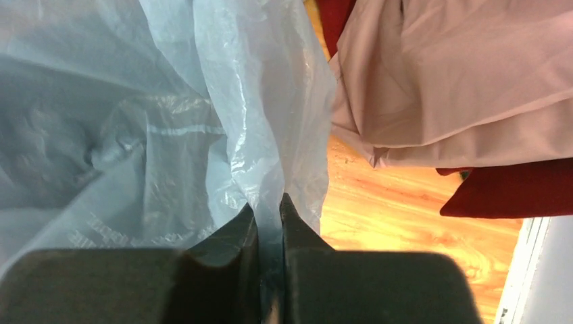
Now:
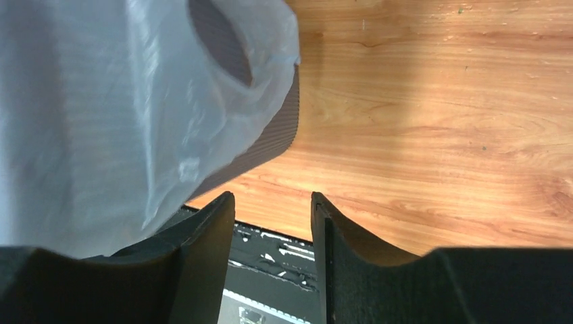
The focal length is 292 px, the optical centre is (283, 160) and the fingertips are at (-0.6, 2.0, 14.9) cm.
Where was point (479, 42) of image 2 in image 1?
[356, 185]
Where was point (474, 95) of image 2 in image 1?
[350, 218]
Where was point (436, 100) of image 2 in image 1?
[328, 218]
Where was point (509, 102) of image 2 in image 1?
[369, 226]
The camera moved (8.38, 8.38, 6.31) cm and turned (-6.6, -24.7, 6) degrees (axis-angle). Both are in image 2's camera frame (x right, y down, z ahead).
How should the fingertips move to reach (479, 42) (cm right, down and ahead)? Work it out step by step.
In image 1: (356, 185)
Lens distortion: small
Corrected for the turn = (356, 185) rotated by (6.6, 24.7, -6) degrees = (518, 135)
Parallax in y = 135 - 42 = 93 px
Pixels from centre = 135 - 160 = -25 px
Depth = (focal length × move down - pixels from centre × move ahead) / parallax = (292 × 8.38 - (-25) × 6.31) / 93 = (2446.96 - (-157.75)) / 93 = 2604.71 / 93 = 28.0 cm
Right of the camera ≈ 19.0 cm
Down from the camera ≈ -11.5 cm
Offset = (right, down, depth) - fingertips = (19.0, -11.5, 28.0) - (-0.6, 2.0, 14.9) = (19.6, -13.5, 13.1) cm
Between the fingers? no
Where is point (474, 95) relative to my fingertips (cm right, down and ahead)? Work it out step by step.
In image 1: (350, 218)
Lens distortion: small
Corrected for the turn = (350, 218) rotated by (6.6, 24.7, -6) degrees = (511, 176)
Parallax in y = 176 - 95 = 81 px
Pixels from centre = 176 - 160 = 16 px
Depth = (focal length × move down - pixels from centre × move ahead) / parallax = (292 × 8.38 - 16 × 6.31) / 81 = (2446.96 - 100.96) / 81 = 2346 / 81 = 29.0 cm
Right of the camera ≈ 19.2 cm
Down from the camera ≈ -6.5 cm
Offset = (right, down, depth) - fingertips = (19.2, -6.5, 29.0) - (-0.6, 2.0, 14.9) = (19.8, -8.5, 14.1) cm
Between the fingers? no
